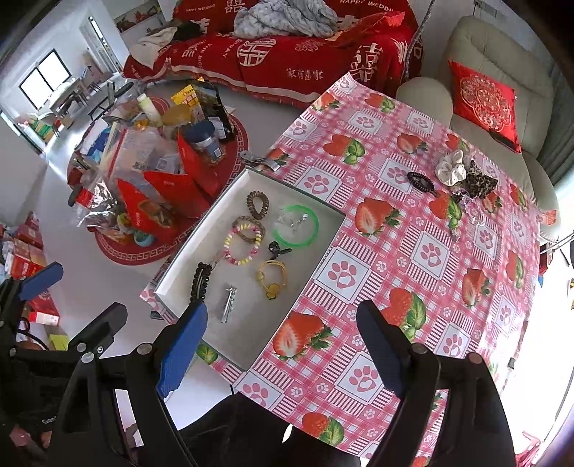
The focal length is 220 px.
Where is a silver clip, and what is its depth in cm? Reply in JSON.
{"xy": [232, 289], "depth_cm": 34.9}
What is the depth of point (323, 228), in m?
0.373
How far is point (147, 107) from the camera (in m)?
0.642
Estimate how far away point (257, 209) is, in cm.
40.1
